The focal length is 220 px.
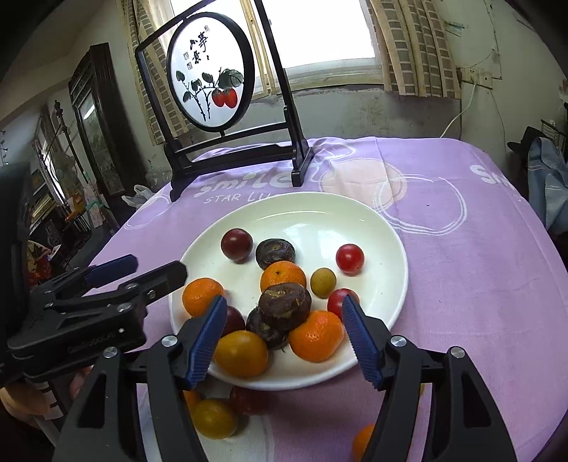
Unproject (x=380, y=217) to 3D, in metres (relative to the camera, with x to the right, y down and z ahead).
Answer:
(0.108, -0.028, 0.232)

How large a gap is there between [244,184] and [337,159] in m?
0.20

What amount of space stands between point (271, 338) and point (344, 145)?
0.46 meters

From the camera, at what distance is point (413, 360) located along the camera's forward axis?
0.06 metres

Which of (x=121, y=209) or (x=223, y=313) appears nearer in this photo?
(x=223, y=313)

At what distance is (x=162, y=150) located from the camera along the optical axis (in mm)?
1254

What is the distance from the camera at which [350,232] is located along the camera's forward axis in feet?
0.84

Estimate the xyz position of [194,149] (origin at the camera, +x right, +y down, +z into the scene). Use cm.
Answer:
(-23.0, -23.2, 48.3)

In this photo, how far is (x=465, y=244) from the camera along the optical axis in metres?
0.20

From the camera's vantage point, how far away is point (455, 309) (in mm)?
154

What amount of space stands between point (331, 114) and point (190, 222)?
854 mm

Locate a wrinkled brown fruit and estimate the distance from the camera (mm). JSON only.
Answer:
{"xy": [284, 306], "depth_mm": 153}

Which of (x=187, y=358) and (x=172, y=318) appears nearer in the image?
(x=187, y=358)

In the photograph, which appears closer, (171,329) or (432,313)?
(432,313)

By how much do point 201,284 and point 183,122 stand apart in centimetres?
115.2

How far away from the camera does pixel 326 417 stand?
0.418ft

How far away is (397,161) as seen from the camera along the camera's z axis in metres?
0.36

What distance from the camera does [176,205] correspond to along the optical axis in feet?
1.53
